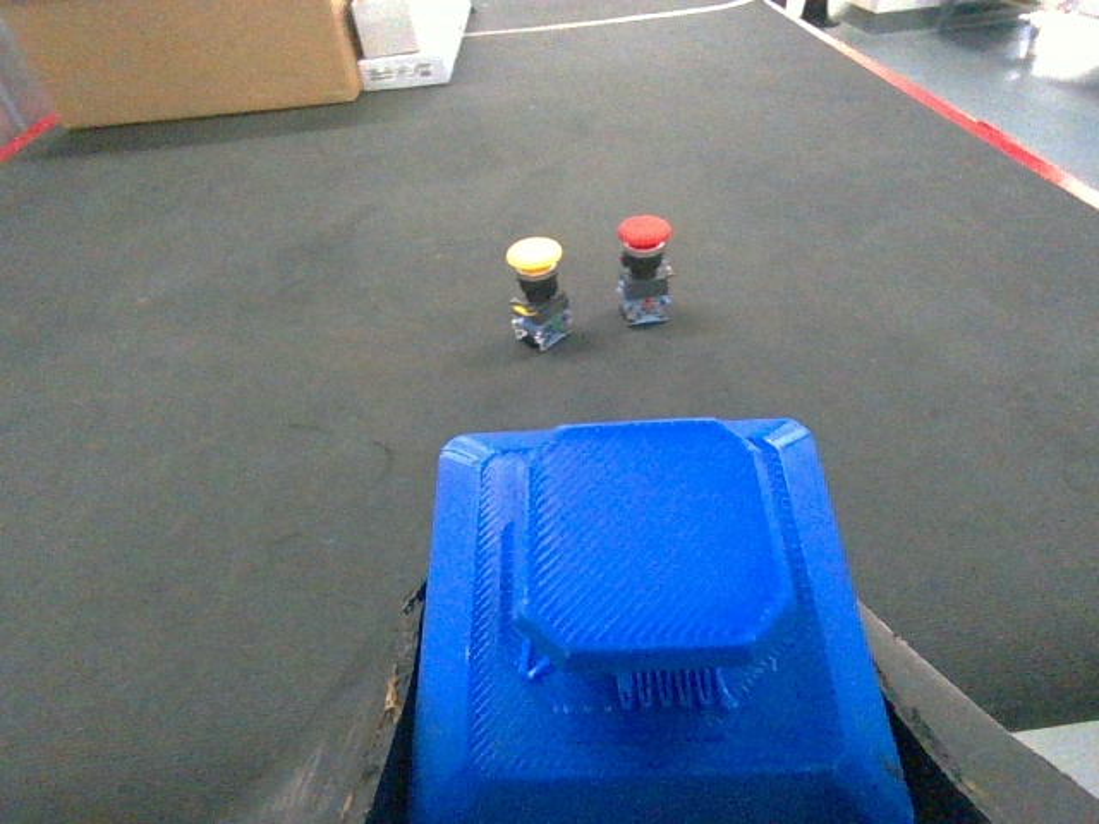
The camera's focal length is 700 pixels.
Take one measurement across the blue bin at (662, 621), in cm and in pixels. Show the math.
True size ≈ 4.5 cm
Endpoints: (425, 621), (859, 621)
Apparent size = 859 − 425 = 434 px
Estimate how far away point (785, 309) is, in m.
0.56
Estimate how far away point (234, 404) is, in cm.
52.0
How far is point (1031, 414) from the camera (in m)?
0.45
